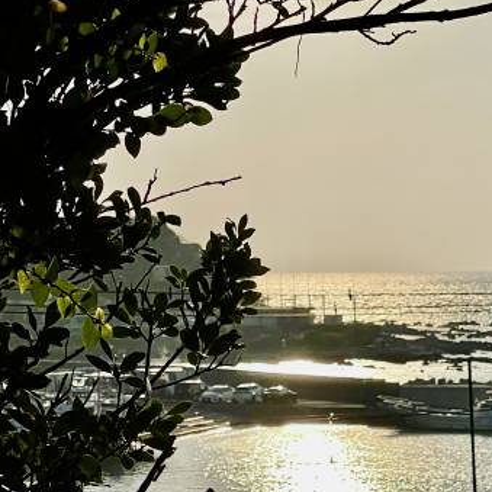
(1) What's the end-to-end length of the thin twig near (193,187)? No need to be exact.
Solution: 0.2 metres
